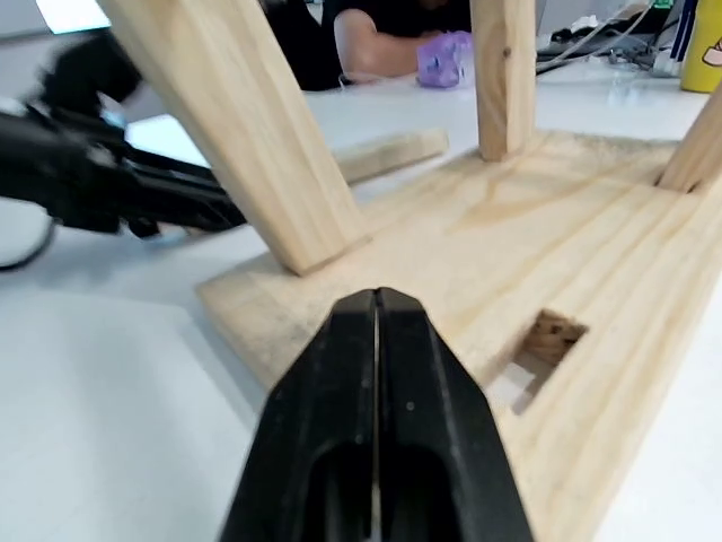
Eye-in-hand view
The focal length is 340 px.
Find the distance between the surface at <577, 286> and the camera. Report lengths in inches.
about 5 inches
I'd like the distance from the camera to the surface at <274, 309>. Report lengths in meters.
about 0.13 meters
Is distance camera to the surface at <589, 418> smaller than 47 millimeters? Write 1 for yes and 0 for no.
0
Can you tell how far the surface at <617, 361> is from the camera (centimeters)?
about 10 centimeters
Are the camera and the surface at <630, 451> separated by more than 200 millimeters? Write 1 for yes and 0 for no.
0
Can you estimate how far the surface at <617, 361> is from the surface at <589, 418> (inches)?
about 1 inch
